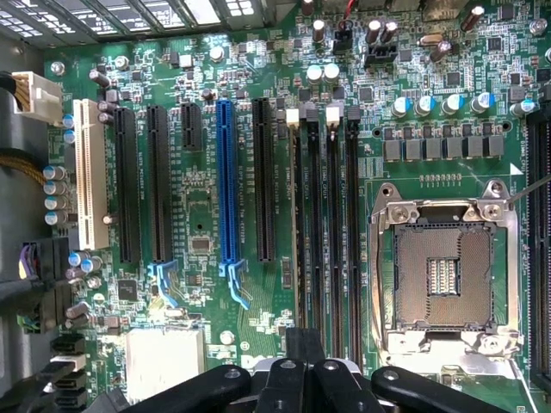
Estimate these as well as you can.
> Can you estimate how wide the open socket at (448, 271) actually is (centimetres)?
Around 7.8 centimetres, I'd say.
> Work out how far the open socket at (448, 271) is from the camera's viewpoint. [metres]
Roughly 0.183 metres.
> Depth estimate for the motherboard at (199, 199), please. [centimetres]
About 20.0 centimetres from the camera.
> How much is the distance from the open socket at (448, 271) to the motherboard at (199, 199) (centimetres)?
It's about 14.5 centimetres.
